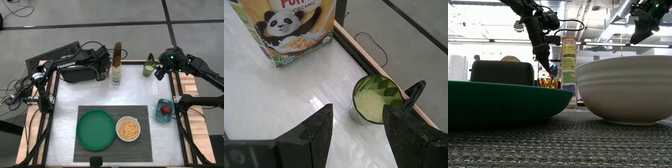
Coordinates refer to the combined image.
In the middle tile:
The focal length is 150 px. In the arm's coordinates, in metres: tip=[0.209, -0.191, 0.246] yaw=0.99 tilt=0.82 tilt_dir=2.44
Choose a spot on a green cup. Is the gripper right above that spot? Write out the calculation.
Green cup: at (375, 101)
Spot straight below the gripper: (335, 143)
Error right in the picture ≈ 0.071 m
Error up in the picture ≈ 0.073 m
Picture right, in the arm's axes = (cos(yaw), sin(yaw)) = (cos(0.99), sin(0.99)) = (0.549, 0.836)
Picture up, in the arm's axes = (-sin(yaw), cos(yaw)) = (-0.836, 0.549)
Move = error right * picture right + error up * picture up = 0.071 * (0.549, 0.836) + 0.073 * (-0.836, 0.549) = (-0.022, 0.099) m
Goal = tip + move = (0.209, -0.191) + (-0.022, 0.099) = (0.187, -0.092) m
Distance to move = sqrt((-0.022)^2 + 0.099^2) = 0.101 m
Lined up (within 0.02 m)? 0.101 >= 0.02, so no
